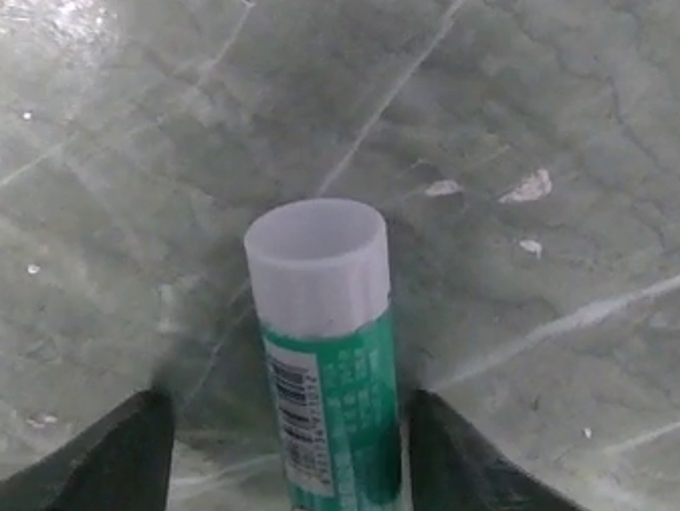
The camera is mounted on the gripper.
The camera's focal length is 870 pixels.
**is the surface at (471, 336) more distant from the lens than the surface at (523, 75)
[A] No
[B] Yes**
[B]

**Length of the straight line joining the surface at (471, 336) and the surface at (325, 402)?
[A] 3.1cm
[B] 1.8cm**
[A]

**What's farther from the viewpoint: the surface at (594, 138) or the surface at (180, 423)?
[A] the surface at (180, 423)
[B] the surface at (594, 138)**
[A]

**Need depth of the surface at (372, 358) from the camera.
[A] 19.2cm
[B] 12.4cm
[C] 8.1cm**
[B]

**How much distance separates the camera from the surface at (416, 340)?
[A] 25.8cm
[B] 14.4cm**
[B]

